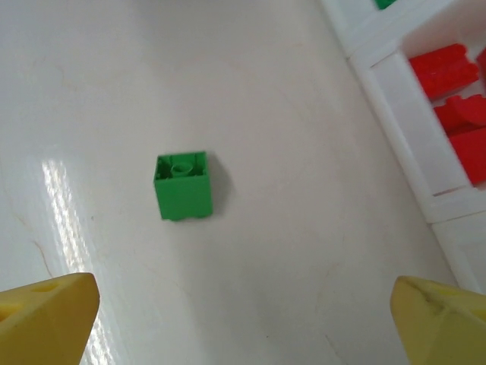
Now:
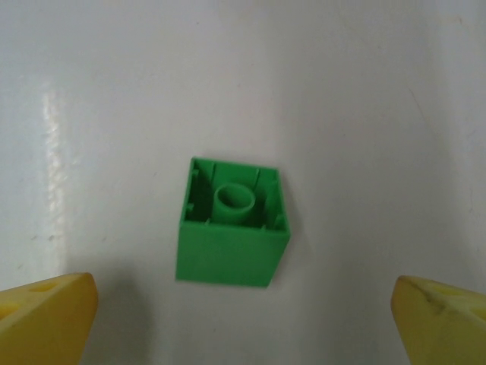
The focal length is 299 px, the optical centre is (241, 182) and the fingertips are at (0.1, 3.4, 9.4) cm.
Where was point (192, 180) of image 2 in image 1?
[158, 165]
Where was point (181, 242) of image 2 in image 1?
[157, 191]
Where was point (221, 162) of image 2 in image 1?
[174, 154]
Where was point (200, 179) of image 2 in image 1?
[163, 164]
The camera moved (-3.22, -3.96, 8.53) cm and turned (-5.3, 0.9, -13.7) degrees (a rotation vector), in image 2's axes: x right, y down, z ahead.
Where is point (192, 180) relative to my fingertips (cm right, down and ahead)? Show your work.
In image 1: (158, 165)
Lens distortion: small
With the camera's turn undone = (158, 165) rotated by (5.3, -0.9, 13.7) degrees = (162, 117)
Shift in y = 117 - 180 = -63 px
Pixels from centre = 117 - 182 = -65 px
Depth = (focal length * move down - pixels from centre * move ahead) / shift = (299 * (-3.96) - (-65) * 8.53) / (-63) = (-1184.04 - (-554.45)) / (-63) = -629.59 / (-63) = 10.0 cm
Right of the camera = (x - centre x) * depth / focal length = (192 - 241) * 10.0 / 299 = -1.6 cm
Down from the camera = (y - centre y) * depth / focal length = (180 - 182) * 10.0 / 299 = -0.1 cm
Offset = (right, down, depth) - fingertips = (-1.6, -0.1, 10.0) - (0.1, 3.4, 9.4) = (-1.7, -3.5, 0.6) cm
Between the fingers? no
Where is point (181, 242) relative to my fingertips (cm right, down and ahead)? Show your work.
In image 1: (157, 191)
Lens distortion: small
With the camera's turn undone = (157, 191) rotated by (5.3, -0.9, 13.7) degrees = (155, 143)
Shift in y = 143 - 242 = -99 px
Pixels from centre = 143 - 182 = -39 px
Depth = (focal length * move down - pixels from centre * move ahead) / shift = (299 * (-3.96) - (-39) * 8.53) / (-99) = (-1184.04 - (-332.67)) / (-99) = -851.37 / (-99) = 8.6 cm
Right of the camera = (x - centre x) * depth / focal length = (181 - 241) * 8.6 / 299 = -1.7 cm
Down from the camera = (y - centre y) * depth / focal length = (242 - 182) * 8.6 / 299 = 1.7 cm
Offset = (right, down, depth) - fingertips = (-1.7, 1.7, 8.6) - (0.1, 3.4, 9.4) = (-1.8, -1.7, -0.8) cm
Between the fingers? no
